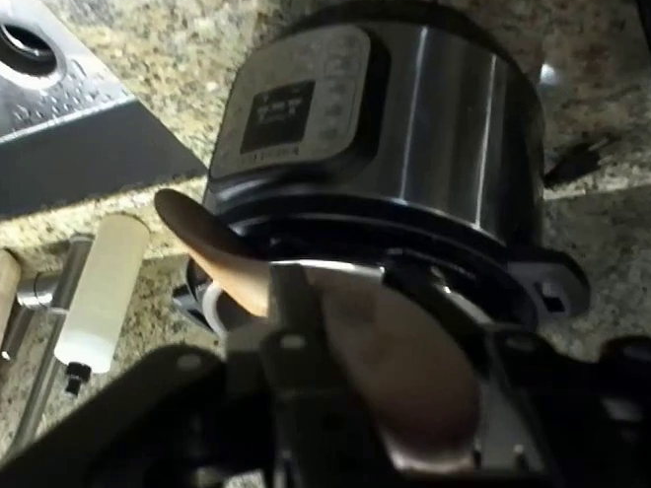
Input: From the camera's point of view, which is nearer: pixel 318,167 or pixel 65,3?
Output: Pixel 318,167
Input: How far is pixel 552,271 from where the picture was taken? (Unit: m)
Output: About 0.421 m
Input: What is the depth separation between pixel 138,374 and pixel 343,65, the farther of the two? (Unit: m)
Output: About 0.330 m
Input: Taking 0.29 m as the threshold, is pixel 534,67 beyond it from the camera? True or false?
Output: True
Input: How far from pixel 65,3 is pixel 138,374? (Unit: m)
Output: About 0.505 m
